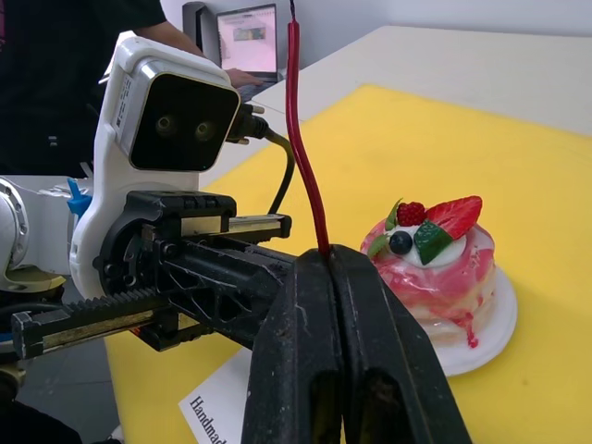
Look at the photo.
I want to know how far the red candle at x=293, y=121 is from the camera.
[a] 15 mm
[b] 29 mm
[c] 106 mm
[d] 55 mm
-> [c]
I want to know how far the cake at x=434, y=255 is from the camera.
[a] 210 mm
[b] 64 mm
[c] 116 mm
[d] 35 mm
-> [a]
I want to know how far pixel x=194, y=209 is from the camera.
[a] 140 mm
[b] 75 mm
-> [a]
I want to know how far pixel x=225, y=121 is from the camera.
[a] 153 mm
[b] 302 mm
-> [a]
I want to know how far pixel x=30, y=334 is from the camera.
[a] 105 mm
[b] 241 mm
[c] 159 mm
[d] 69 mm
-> [a]
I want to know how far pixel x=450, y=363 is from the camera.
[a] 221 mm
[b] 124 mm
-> [a]
